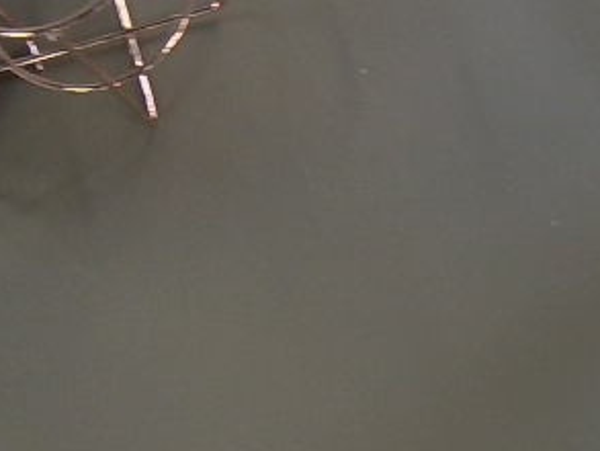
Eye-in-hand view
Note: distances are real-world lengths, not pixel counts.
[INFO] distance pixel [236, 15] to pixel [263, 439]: 18.6 cm
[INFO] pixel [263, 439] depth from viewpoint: 40.4 cm
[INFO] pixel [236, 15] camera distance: 43.5 cm
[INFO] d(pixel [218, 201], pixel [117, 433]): 10.7 cm
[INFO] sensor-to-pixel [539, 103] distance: 41.8 cm
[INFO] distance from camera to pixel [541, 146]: 41.5 cm
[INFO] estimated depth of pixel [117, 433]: 41.0 cm
